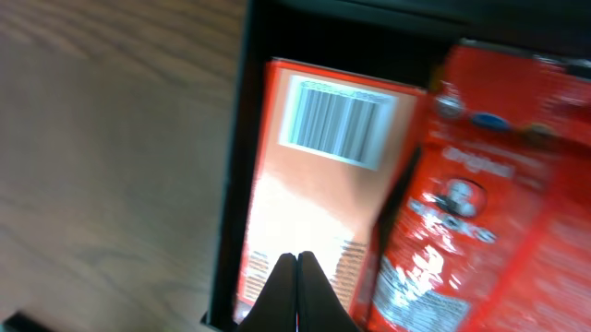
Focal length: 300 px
Estimate the camera's range to the carton seen at (322, 184). Answer in inches. Format: JSON
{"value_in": 5.1}
How far back from the lens is the red packet seen at (480, 203)? Answer in inches. Format: JSON
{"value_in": 4.8}
Depth of pixel (287, 124) from the viewer? Answer in inches. Format: JSON
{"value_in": 5.0}
hey which is further back, pixel (432, 97) or pixel (44, 67)
Format: JSON
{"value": "pixel (44, 67)"}
